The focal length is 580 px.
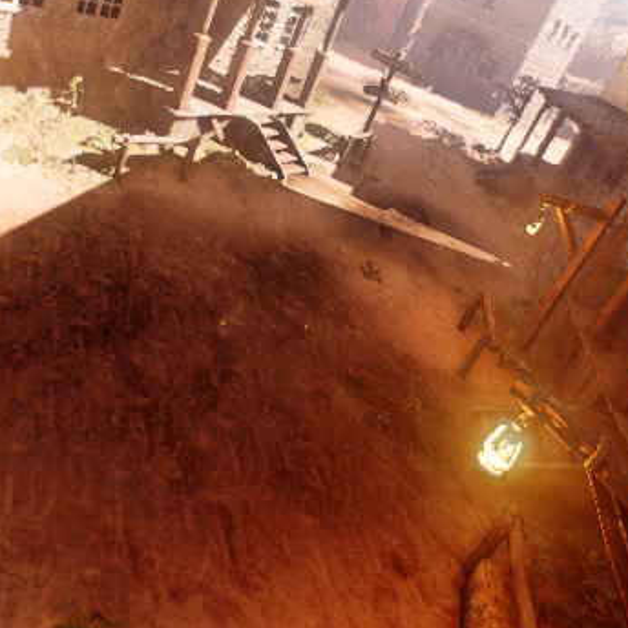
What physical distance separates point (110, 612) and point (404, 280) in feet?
27.2

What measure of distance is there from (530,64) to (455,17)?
6.00m

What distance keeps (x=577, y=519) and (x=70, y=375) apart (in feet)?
21.4

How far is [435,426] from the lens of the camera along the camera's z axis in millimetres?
8575

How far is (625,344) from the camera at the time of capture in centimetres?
1110

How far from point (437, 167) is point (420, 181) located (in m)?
2.84

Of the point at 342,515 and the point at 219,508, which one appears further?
the point at 342,515

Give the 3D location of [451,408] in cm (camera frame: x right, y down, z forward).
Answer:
(204, 131, 911)

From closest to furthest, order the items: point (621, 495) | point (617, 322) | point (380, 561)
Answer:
point (621, 495), point (380, 561), point (617, 322)

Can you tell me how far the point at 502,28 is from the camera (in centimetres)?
3514

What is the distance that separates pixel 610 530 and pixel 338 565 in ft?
9.96

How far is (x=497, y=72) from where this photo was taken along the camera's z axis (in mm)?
36044

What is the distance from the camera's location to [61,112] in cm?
1201

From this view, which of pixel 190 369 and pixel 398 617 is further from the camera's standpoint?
pixel 190 369

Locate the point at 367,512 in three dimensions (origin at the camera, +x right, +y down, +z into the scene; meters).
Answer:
(0.58, 2.09, 6.93)

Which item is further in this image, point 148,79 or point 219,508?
point 148,79

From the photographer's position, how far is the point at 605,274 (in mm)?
12261

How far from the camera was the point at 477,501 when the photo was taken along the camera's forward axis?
25.5 feet

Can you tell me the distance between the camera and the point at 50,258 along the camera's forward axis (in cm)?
810

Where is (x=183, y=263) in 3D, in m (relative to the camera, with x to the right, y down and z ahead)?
(-2.09, -0.85, 9.32)

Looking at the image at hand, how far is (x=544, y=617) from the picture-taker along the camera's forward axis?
22.1 ft

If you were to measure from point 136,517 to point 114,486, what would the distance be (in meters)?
0.38

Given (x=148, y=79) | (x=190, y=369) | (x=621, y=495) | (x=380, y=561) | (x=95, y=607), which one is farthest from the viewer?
(x=148, y=79)
